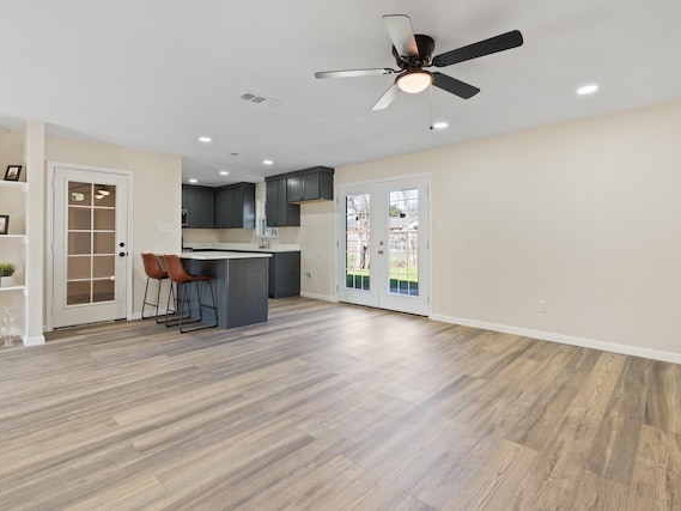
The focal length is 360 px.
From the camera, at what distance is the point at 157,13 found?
6.88 feet

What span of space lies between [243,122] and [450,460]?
12.2 ft

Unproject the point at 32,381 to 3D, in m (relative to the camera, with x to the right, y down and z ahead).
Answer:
(-2.49, 1.02, 2.93)

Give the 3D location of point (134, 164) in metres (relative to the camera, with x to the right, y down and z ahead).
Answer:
(-2.93, -1.29, 5.13)

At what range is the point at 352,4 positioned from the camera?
2000mm

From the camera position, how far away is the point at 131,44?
2.42 m

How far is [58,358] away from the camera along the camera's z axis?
3.48 metres

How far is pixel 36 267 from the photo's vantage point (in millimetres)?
3941

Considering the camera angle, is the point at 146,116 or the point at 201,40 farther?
the point at 146,116

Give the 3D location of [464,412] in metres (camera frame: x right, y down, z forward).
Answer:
(0.84, 1.06, 2.40)

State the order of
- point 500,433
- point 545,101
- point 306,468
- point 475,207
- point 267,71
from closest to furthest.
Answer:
1. point 306,468
2. point 500,433
3. point 267,71
4. point 545,101
5. point 475,207

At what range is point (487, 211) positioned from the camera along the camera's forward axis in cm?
457

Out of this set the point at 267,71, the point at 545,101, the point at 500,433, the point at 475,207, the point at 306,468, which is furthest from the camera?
the point at 475,207

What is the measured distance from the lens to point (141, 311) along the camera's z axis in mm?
5236

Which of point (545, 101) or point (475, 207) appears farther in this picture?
point (475, 207)

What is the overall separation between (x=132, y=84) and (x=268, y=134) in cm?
166

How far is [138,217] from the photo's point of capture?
17.0 feet

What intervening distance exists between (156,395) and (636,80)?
453 cm

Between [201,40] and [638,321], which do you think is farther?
[638,321]

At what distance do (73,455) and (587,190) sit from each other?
482 centimetres

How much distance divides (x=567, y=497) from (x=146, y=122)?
4705mm

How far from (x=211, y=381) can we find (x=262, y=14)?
2637 mm

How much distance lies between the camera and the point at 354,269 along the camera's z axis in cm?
629
